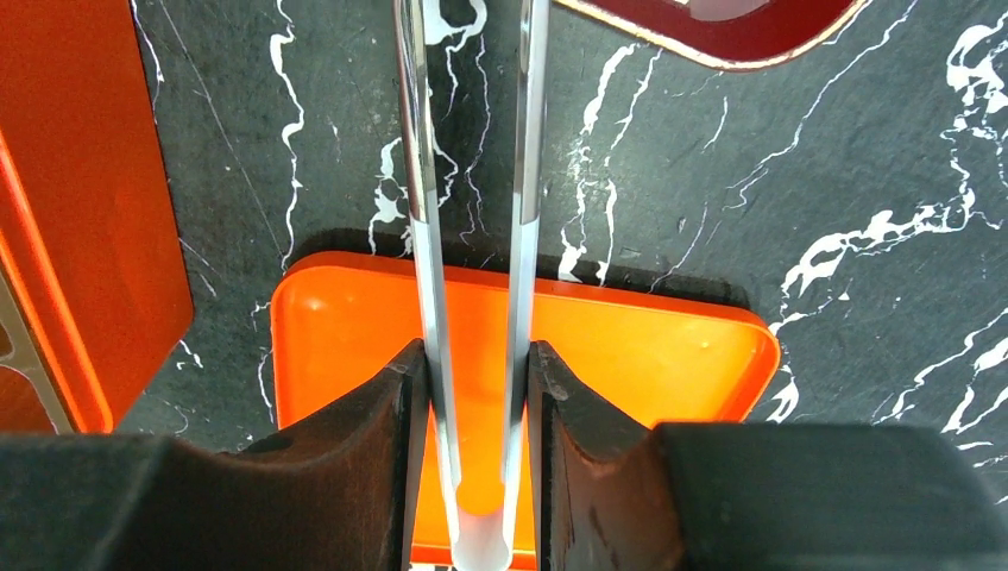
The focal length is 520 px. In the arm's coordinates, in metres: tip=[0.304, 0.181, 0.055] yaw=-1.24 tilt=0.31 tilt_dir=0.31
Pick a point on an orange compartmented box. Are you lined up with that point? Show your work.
Orange compartmented box: pixel (676, 357)
Spot straight below the gripper: (480, 284)
Error right in the picture: about 0.078 m
Error up in the picture: about -0.038 m
Picture right, in the arm's axes = (cos(yaw), sin(yaw)) = (cos(-1.24), sin(-1.24)) = (0.325, -0.946)
Picture up, in the arm's axes = (-sin(yaw), cos(yaw)) = (0.946, 0.325)
Move = error right * picture right + error up * picture up = 0.078 * (0.325, -0.946) + (-0.038) * (0.946, 0.325) = (-0.011, -0.086) m
Goal = tip + move = (0.304, 0.181) + (-0.011, -0.086) = (0.293, 0.095) m
Distance to move = sqrt((-0.011)^2 + (-0.086)^2) = 0.087 m
Lined up (within 0.02 m)? 0.087 >= 0.02, so no
